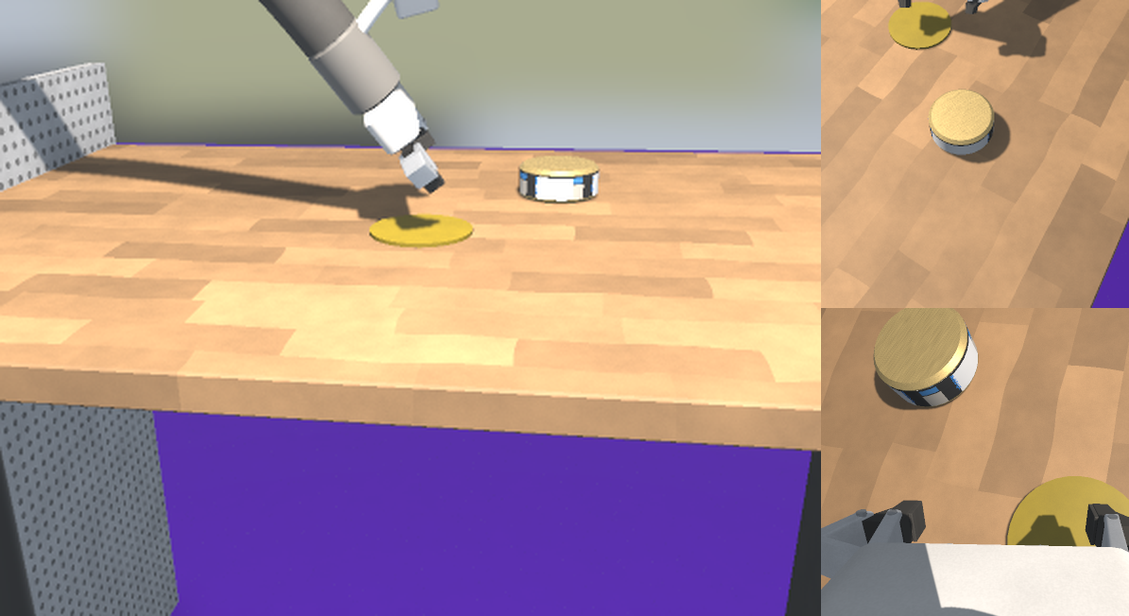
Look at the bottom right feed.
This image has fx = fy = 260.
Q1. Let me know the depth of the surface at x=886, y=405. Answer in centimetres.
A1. roughly 27.2 centimetres

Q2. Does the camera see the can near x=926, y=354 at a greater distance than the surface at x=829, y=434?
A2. no

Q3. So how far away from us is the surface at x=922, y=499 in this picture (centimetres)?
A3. roughly 22.9 centimetres

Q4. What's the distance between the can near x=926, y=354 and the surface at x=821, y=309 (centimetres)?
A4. roughly 19.6 centimetres

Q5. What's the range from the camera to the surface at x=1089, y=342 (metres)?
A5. roughly 0.219 metres

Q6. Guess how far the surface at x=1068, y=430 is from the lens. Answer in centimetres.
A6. roughly 20.3 centimetres

